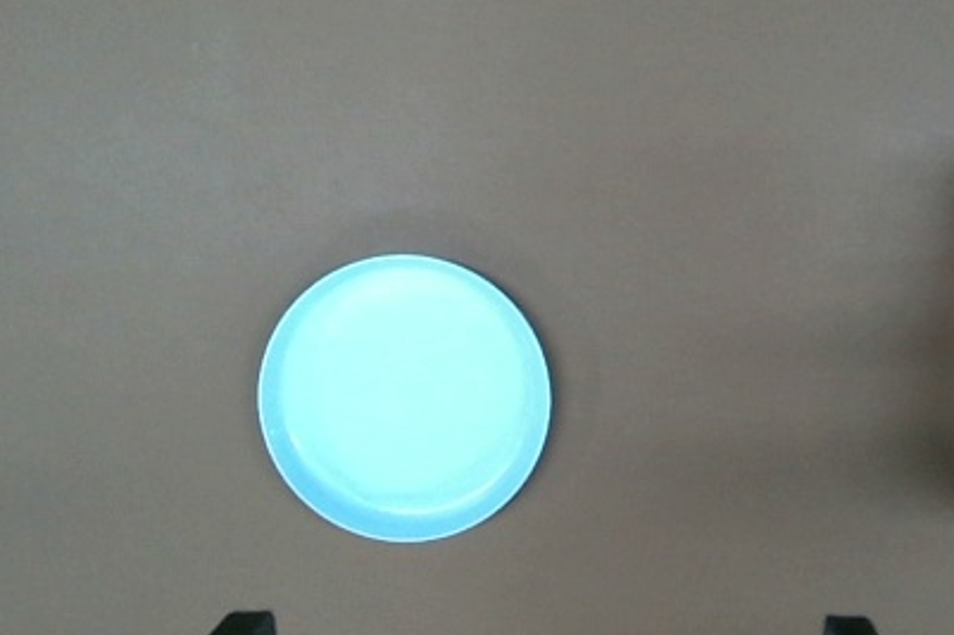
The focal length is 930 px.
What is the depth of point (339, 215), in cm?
59.5
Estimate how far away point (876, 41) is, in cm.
60.0
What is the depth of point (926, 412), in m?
0.623
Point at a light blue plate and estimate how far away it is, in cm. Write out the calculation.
Position in the image: (405, 381)
Edges: (260, 398), (550, 398)
Size in the image = 550 - 260 = 290 px
Actual size: about 18.5 cm
Depth = focal length * actual size / size in the image = 930 * 18.5 / 290 = 59.3 cm
